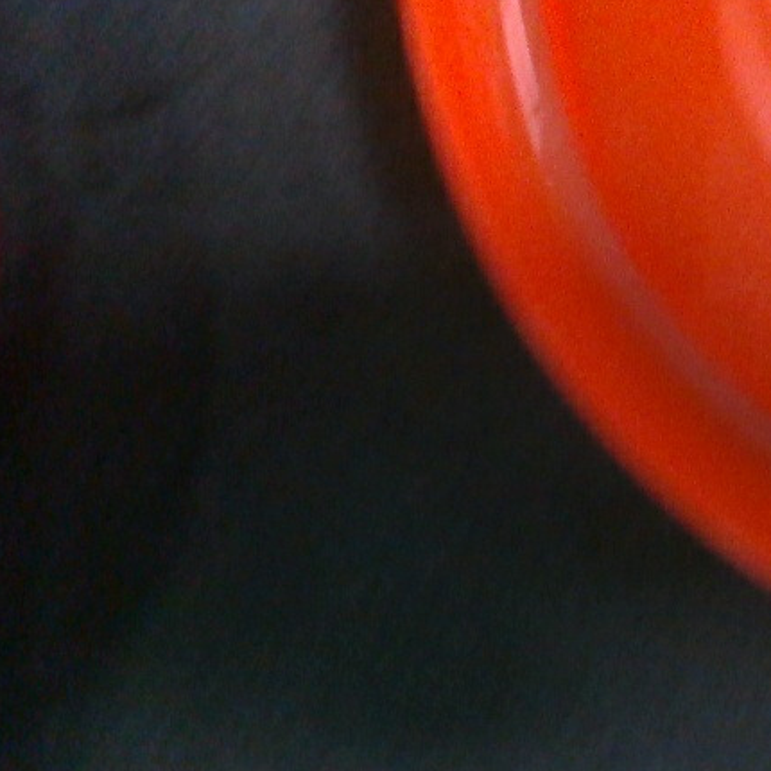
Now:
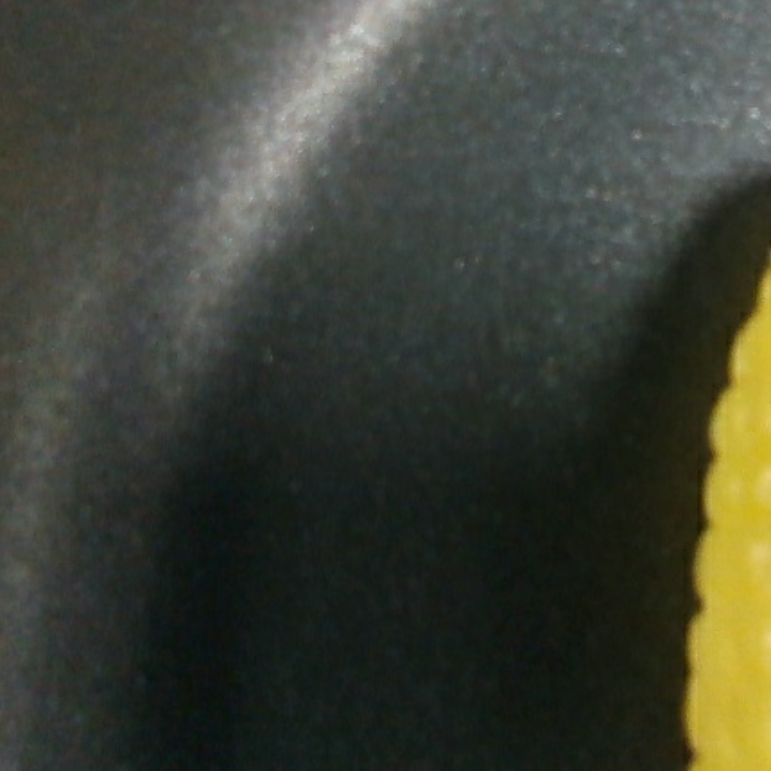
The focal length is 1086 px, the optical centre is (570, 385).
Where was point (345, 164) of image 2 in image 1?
out of view
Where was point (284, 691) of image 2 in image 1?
out of view
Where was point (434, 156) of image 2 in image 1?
out of view
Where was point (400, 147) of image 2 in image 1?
out of view
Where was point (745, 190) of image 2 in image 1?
out of view
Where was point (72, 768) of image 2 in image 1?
out of view
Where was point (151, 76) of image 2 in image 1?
out of view
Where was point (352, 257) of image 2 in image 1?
out of view
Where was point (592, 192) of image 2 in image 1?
out of view
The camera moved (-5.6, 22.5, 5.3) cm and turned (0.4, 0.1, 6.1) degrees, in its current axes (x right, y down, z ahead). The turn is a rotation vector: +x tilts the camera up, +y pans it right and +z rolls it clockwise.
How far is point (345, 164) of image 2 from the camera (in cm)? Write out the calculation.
In image 1: out of view, so can't triangulate
Depth ≈ 8.5 cm
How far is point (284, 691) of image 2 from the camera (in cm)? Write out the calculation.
In image 1: out of view, so can't triangulate
Depth ≈ 8.6 cm
